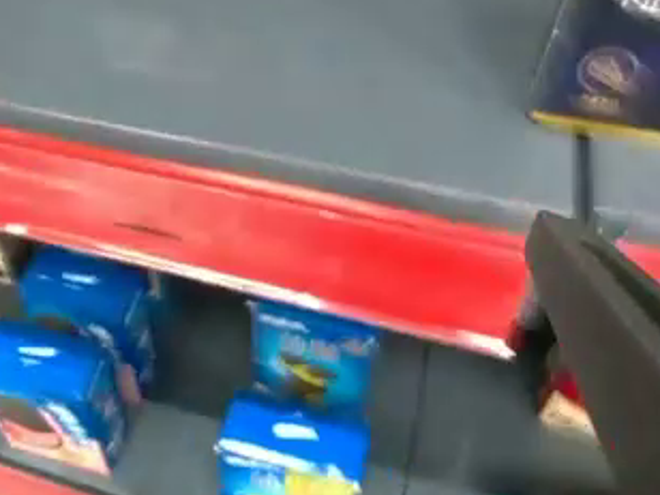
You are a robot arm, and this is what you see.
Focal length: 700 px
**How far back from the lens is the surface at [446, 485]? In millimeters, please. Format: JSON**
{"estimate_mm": 612}

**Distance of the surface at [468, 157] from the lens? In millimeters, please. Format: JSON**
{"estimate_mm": 244}

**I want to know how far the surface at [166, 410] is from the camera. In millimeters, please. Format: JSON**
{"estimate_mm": 635}

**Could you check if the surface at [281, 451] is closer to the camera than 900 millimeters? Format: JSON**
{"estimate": true}

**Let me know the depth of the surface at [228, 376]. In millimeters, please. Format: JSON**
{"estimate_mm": 661}

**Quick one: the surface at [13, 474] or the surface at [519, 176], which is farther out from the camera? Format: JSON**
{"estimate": "surface at [13, 474]"}

